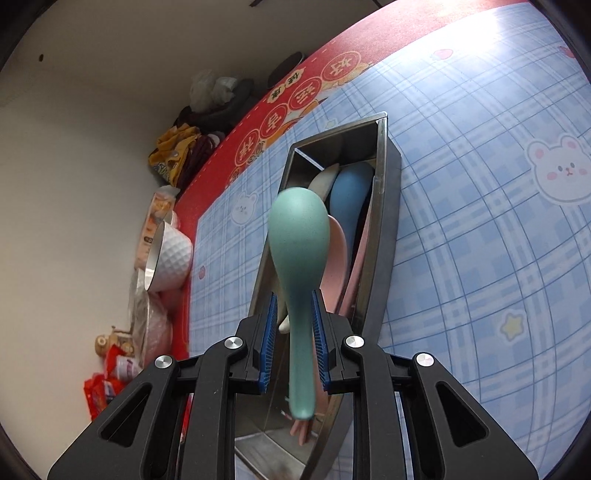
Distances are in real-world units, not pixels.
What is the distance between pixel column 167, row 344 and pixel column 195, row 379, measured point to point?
approximately 16.6 in
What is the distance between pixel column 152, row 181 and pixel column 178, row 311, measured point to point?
approximately 27.3 in
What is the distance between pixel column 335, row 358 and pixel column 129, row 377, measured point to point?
approximately 22.2 in
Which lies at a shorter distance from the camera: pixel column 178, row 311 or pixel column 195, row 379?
pixel column 195, row 379
